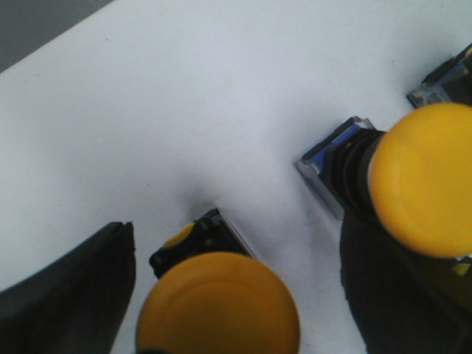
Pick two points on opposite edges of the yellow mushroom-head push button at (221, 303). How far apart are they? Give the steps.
Physical size ≈ 3.5 cm
Endpoints: (144, 303), (294, 303)
Apparent size = 294 - 144 = 150 px
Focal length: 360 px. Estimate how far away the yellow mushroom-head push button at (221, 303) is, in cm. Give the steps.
Distance from the camera = focal length * physical size / apparent size = 360 * 3.5 / 150 = 8.4 cm
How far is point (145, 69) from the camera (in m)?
0.156
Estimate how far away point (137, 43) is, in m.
0.156
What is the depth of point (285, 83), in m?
0.161
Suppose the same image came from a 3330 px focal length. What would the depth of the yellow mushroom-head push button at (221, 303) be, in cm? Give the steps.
Distance from the camera = focal length * physical size / apparent size = 3330 * 3.5 / 150 = 77.7 cm
